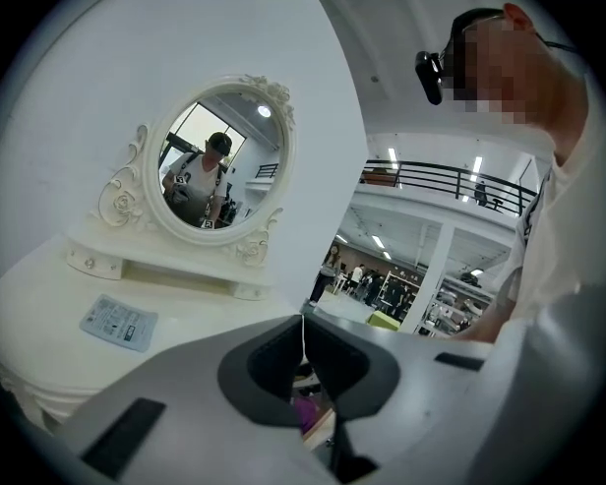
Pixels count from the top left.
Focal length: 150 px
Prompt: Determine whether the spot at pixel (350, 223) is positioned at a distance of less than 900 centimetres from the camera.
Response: yes

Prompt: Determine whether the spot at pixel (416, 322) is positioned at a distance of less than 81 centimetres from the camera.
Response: no

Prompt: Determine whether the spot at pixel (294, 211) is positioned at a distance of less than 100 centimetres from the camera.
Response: yes

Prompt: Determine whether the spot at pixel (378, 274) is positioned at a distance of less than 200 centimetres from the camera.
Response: no

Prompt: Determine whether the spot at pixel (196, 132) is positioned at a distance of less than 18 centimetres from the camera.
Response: no

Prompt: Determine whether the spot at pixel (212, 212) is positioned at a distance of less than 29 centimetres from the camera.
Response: no

